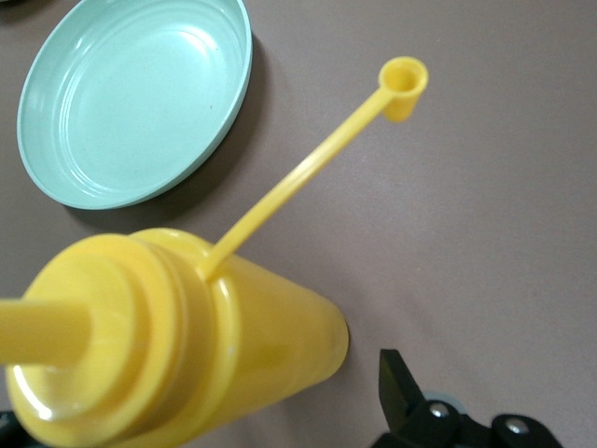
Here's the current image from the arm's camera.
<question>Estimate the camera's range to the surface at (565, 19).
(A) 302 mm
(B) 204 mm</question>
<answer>B</answer>
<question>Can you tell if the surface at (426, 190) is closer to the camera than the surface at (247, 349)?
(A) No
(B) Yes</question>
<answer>A</answer>
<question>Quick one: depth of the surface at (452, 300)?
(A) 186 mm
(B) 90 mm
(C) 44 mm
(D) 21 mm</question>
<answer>A</answer>
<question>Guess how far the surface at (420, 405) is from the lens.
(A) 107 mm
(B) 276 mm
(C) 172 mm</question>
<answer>A</answer>
